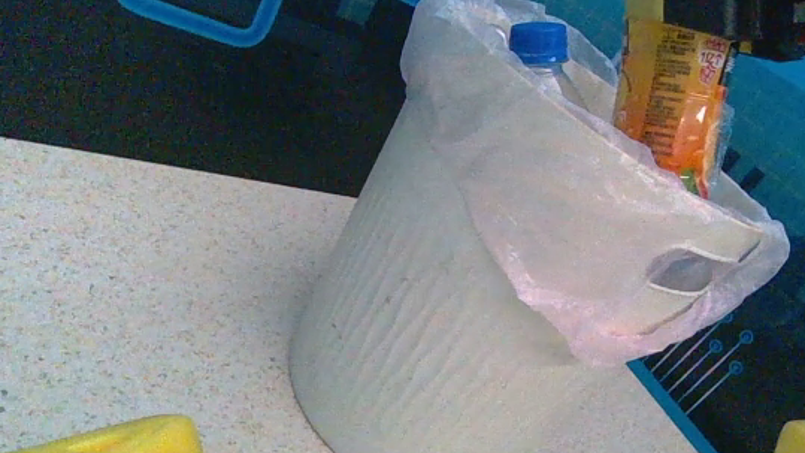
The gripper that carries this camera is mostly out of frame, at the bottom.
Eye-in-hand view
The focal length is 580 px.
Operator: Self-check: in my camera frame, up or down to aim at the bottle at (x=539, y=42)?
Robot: up
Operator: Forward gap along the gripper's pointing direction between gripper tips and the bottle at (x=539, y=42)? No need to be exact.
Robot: 24cm
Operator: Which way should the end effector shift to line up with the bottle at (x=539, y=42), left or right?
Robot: right
